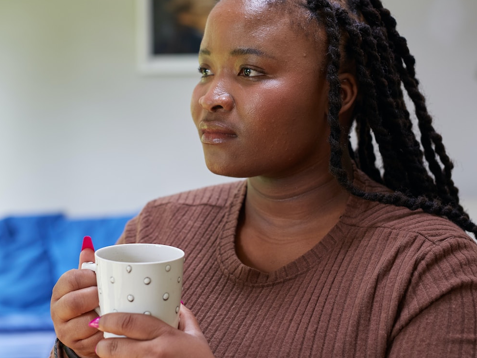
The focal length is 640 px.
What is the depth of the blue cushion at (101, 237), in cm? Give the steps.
Edges: (52, 265), (132, 214)
Actual size ~ 43.7 cm
Apparent size = sqrt((132 - 52)**2 + (265 - 214)**2) = 95 px
Depth = focal length * actual size / apparent size = 640 * 43.7 / 95 = 294.4 cm
